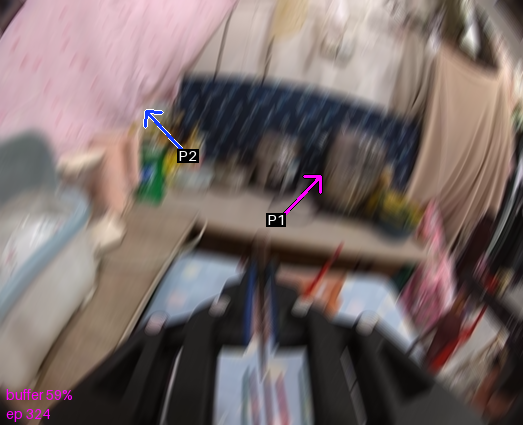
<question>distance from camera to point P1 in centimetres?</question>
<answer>Approximately 90.9 cm</answer>
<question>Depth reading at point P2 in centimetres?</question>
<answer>Approximately 80.7 cm</answer>
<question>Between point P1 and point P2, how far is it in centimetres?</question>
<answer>Approximately 88.1 cm</answer>
